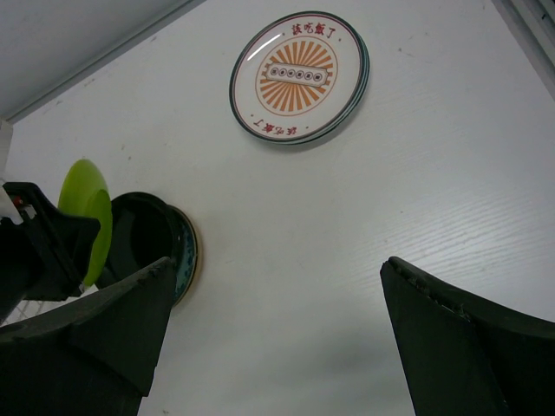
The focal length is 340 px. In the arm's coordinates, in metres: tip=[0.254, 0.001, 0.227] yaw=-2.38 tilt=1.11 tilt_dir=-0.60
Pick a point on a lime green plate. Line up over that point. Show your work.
Lime green plate: at (83, 195)
Spot straight below the gripper: (367, 278)
Error right in the image ≈ -0.252 m
Error up in the image ≈ 0.084 m
Image right, in the arm's axes = (cos(yaw), sin(yaw)) = (cos(-2.38), sin(-2.38)) = (-0.724, -0.690)
Image up, in the arm's axes = (-sin(yaw), cos(yaw)) = (0.690, -0.724)
Move = error right * image right + error up * image up = -0.252 * (-0.724, -0.690) + 0.084 * (0.690, -0.724) = (0.240, 0.113) m
Target = tip + move = (0.254, 0.001) + (0.240, 0.113) = (0.494, 0.114) m
Length of the move = sqrt(0.240^2 + 0.113^2) = 0.265 m
Lined up already (within 0.02 m)? 0.265 >= 0.02, so no
